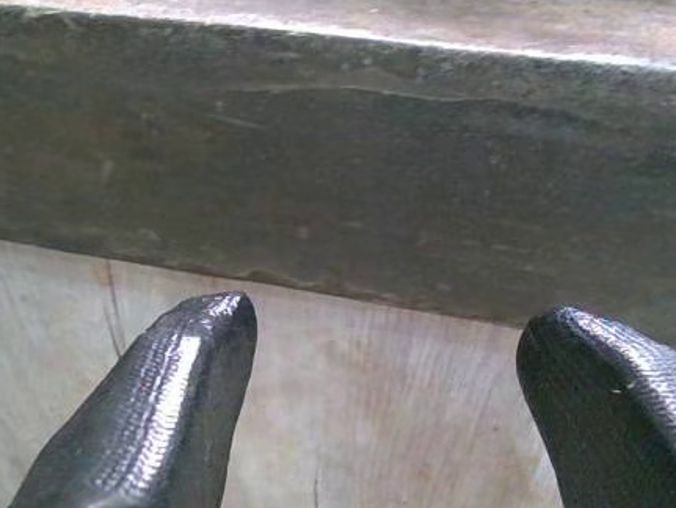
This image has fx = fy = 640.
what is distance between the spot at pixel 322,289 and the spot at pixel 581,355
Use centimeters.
Around 11.2cm.

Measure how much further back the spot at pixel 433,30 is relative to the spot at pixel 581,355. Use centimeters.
The spot at pixel 433,30 is 5.9cm farther back.

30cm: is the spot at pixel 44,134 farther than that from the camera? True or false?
False

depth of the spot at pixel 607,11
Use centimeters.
15.9cm from the camera.

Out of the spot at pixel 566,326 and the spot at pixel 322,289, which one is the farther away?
The spot at pixel 322,289 is farther.

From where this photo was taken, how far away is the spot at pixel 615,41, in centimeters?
Close to 14.1cm.

